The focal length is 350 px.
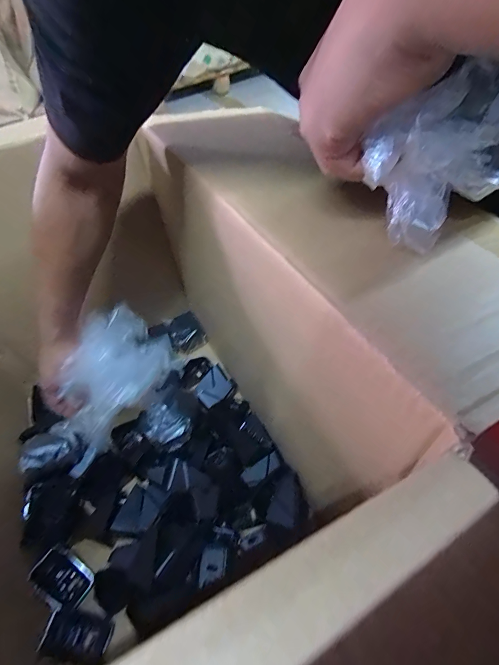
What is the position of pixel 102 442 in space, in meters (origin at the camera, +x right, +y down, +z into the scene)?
(-0.216, 0.162, 0.509)

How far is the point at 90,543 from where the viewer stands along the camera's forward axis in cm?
48.3

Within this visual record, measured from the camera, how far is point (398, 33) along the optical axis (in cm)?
12.8

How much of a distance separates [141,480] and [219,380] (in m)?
0.197

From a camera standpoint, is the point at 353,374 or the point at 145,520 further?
the point at 145,520

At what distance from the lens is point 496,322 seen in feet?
0.649

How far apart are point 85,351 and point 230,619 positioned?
0.447 meters

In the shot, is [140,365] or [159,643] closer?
[159,643]

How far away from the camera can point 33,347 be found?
24.44 inches

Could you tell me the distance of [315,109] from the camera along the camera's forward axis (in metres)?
0.174

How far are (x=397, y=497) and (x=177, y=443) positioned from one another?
435 mm

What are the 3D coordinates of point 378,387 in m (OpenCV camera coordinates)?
(0.069, 0.029, 0.186)

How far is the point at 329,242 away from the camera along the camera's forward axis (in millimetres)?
236

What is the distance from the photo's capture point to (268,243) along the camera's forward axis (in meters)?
0.243

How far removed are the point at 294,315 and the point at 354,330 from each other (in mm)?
60

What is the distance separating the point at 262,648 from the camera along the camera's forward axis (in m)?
0.108

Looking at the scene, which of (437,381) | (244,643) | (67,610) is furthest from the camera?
(67,610)

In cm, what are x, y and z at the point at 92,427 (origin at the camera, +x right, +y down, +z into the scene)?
(-23.3, 14.0, 51.6)

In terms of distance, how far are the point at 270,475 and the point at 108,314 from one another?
0.335 m

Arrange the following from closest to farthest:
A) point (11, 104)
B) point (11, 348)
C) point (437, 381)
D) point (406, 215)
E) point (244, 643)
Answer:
1. point (244, 643)
2. point (437, 381)
3. point (406, 215)
4. point (11, 348)
5. point (11, 104)

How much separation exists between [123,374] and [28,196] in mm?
276

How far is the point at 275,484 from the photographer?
461 millimetres

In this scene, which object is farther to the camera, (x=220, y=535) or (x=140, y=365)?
(x=140, y=365)
